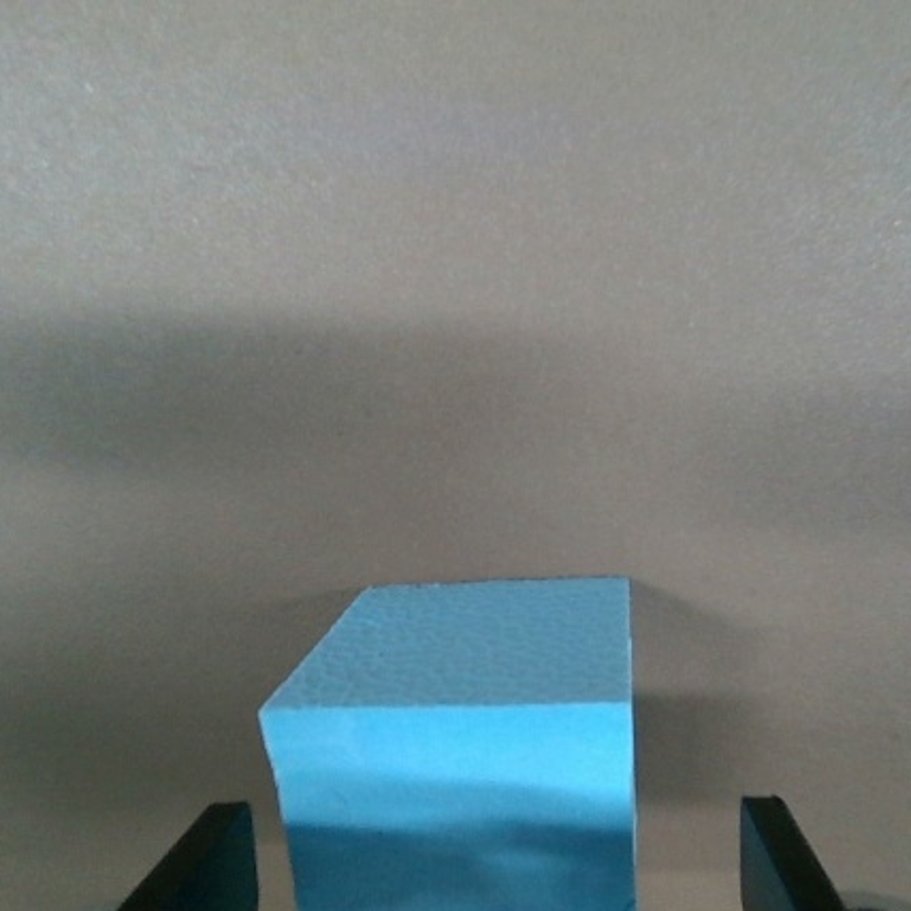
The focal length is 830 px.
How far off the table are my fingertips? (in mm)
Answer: The tips are 30 mm up.
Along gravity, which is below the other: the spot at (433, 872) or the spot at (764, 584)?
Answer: The spot at (764, 584) is lower.
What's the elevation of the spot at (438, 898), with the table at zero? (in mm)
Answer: Its height is 61 mm.
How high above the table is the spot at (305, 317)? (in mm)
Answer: Its height is 0 mm.
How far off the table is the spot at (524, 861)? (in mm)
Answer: It's 61 mm up.
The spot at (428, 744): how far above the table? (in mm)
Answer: It's 60 mm up.
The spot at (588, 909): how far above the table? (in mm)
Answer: Its height is 61 mm.
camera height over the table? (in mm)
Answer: It's 173 mm up.
